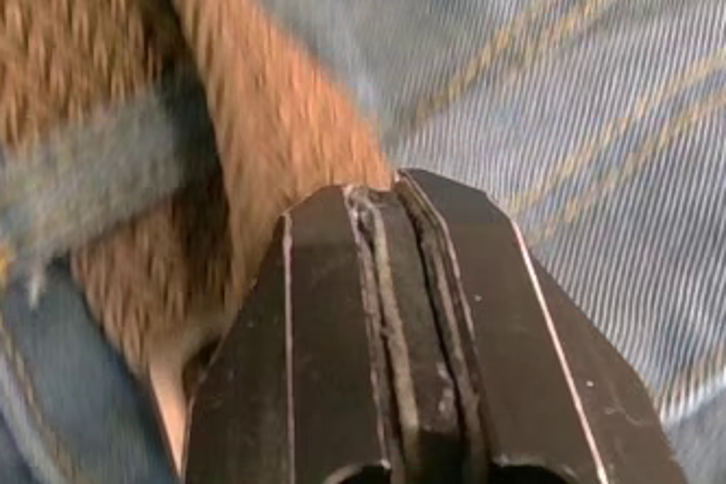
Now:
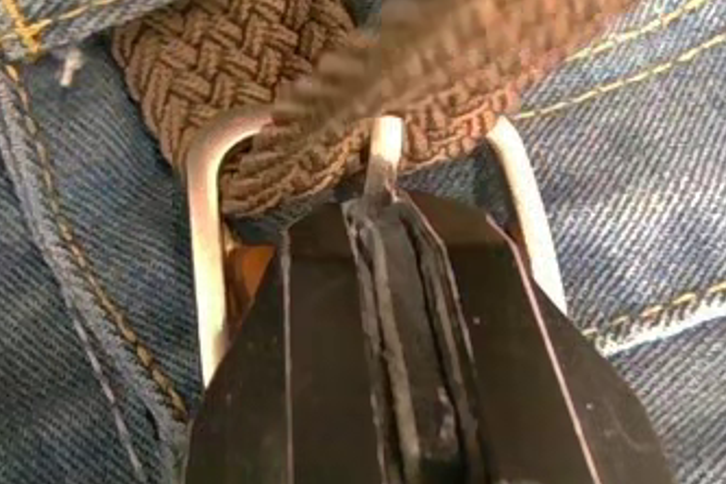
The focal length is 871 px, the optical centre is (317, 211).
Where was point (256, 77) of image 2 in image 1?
[203, 289]
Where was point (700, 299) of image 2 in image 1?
hidden
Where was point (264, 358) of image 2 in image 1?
on the gripper
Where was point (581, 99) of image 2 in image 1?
hidden
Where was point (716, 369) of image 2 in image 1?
out of view
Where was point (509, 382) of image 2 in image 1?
on the gripper
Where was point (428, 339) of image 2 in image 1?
on the gripper
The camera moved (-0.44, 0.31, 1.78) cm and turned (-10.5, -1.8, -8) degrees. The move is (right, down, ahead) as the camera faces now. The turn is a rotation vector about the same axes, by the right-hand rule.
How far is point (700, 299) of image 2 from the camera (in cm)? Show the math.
Same point in image 1: hidden, so can't triangulate
Estimated depth: about 10.5 cm
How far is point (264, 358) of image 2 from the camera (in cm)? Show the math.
Same point in image 1: it moves with the camera, so can't triangulate
Estimated depth: about 6.7 cm
